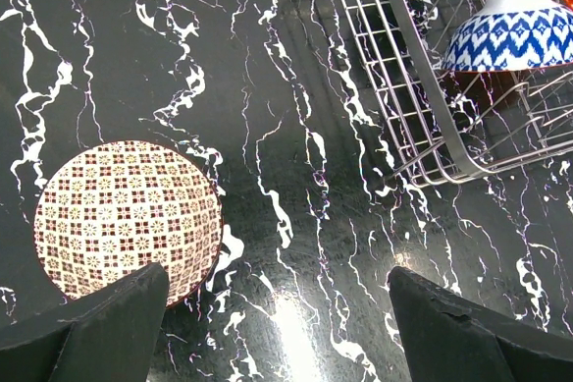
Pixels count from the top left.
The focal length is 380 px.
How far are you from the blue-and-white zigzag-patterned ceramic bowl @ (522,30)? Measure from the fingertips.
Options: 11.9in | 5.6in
11.9in
